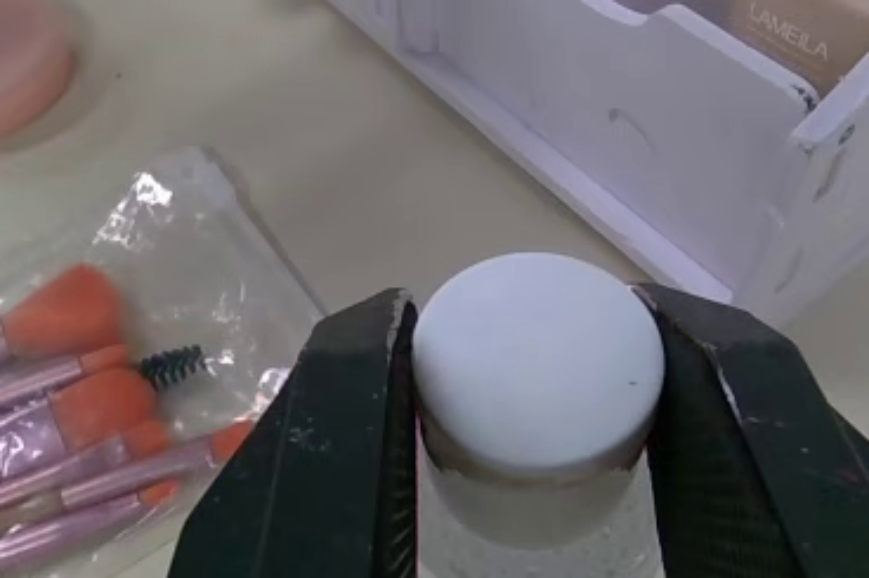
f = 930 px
The width across the bottle cap near (537, 347) works out to 0.02 metres.
Seen from the camera, the bottle cap near (537, 347) lies at a depth of 0.09 metres.
